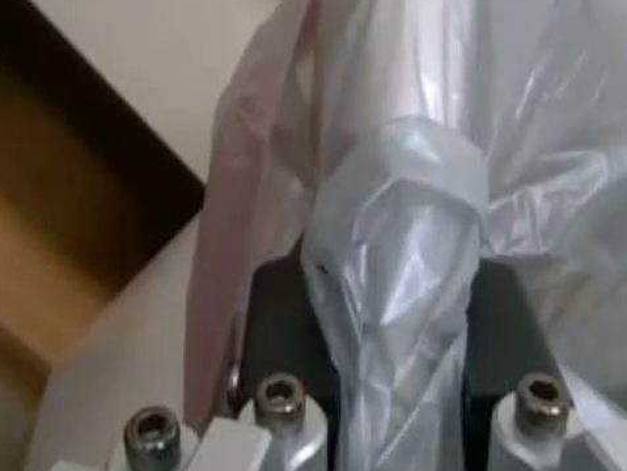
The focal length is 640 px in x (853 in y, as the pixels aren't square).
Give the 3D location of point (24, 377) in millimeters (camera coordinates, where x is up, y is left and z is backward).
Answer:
(-90, 244, -540)

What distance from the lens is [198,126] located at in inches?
15.49

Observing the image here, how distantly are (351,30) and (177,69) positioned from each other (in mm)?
277

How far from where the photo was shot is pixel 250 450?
8.3 cm

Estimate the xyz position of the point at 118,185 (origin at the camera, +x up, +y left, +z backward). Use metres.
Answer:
(0.039, 0.202, -0.666)

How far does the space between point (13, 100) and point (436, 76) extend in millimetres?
595

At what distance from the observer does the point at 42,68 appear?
65.4 cm

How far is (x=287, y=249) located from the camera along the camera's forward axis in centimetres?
12.6

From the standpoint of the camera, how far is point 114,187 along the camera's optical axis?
0.664m

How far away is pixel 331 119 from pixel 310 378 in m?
0.037

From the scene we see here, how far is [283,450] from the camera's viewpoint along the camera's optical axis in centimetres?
9.0

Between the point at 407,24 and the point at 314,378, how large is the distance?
0.048m

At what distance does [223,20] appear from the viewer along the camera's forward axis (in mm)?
358

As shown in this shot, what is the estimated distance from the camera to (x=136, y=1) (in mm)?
358

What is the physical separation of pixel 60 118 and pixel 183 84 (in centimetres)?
32.3

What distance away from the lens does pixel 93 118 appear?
2.233 feet

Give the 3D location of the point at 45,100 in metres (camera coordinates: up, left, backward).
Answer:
(0.102, 0.269, -0.643)
